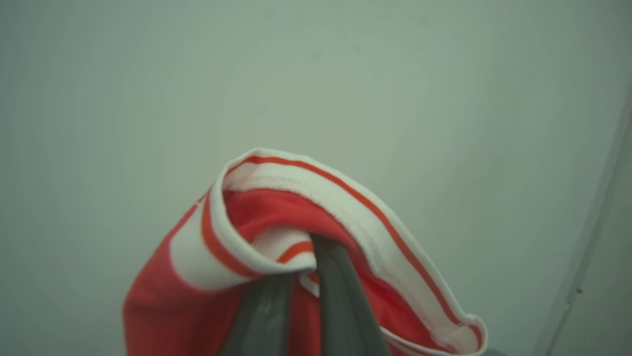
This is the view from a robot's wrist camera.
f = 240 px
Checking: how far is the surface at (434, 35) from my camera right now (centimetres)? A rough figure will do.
The depth is 30cm.

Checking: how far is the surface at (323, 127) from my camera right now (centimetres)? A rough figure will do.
The depth is 29cm.

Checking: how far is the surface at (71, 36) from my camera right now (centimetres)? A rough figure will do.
The depth is 23cm.

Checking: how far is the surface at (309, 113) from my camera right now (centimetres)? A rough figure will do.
The depth is 29cm.

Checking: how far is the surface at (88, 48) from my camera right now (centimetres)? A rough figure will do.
The depth is 24cm.

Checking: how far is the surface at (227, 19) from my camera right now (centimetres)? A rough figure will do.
The depth is 25cm.

